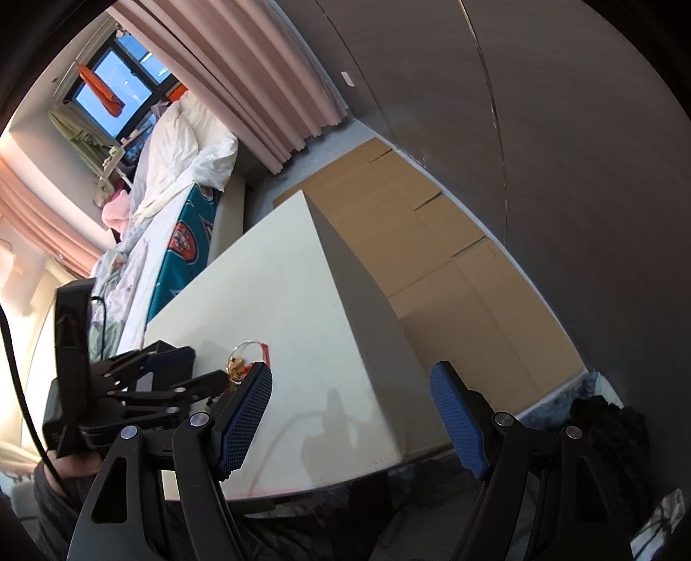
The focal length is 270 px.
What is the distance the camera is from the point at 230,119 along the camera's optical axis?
110.8cm

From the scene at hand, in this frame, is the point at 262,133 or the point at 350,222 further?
the point at 262,133

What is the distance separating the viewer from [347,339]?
21.3cm

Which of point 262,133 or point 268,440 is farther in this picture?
point 262,133

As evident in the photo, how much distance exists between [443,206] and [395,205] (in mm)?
184

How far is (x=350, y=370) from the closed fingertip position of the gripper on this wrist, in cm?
7.2

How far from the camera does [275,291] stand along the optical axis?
28.8cm

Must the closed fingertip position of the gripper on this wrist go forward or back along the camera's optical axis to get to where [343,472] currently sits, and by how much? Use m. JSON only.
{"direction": "forward", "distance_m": 0.030}

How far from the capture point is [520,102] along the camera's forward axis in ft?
0.85

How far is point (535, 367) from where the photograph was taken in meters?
0.48

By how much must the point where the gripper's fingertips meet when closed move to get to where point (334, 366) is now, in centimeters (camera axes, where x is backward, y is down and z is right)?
(-7.7, 1.9, -1.3)

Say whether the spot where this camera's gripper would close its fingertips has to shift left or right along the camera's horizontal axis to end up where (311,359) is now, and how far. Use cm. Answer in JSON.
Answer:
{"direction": "left", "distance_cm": 3.3}

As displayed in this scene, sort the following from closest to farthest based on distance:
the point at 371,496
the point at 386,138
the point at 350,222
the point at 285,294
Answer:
the point at 285,294 → the point at 371,496 → the point at 350,222 → the point at 386,138

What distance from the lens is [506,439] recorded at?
0.206 feet

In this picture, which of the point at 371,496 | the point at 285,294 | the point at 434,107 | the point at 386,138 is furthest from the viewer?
the point at 386,138

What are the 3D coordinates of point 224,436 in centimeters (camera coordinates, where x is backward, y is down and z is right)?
(-6.9, 4.4, -3.9)

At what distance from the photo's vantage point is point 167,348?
11.13 inches

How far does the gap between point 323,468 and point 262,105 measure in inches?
66.25

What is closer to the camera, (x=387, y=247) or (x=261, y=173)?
(x=387, y=247)

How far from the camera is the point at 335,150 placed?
138.7 centimetres

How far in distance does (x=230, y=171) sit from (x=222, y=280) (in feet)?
3.47

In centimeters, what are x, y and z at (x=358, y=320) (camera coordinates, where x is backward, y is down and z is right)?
(-23.9, 2.1, 0.8)

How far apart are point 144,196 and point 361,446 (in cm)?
189.2

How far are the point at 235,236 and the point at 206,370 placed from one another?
930 millimetres

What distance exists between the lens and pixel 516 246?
0.57 m

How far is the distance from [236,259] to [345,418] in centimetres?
29.4

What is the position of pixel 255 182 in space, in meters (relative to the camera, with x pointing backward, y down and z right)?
(-1.646, -0.797, -0.648)
